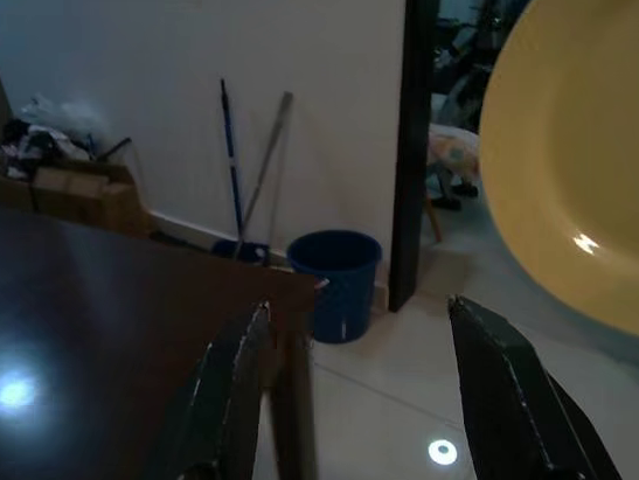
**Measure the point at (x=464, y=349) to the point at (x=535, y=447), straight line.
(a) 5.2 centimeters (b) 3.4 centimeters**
(b)

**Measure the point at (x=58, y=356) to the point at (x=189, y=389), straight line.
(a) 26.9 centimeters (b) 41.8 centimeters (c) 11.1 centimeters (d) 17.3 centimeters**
(b)

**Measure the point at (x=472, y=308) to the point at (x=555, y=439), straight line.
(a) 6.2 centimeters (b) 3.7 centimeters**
(b)

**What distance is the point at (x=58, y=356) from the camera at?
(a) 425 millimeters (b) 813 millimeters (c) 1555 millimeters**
(a)

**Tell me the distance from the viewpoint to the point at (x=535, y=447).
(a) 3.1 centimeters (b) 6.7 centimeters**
(b)

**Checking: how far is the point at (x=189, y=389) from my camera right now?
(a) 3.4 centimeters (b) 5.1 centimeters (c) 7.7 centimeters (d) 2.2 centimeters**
(c)

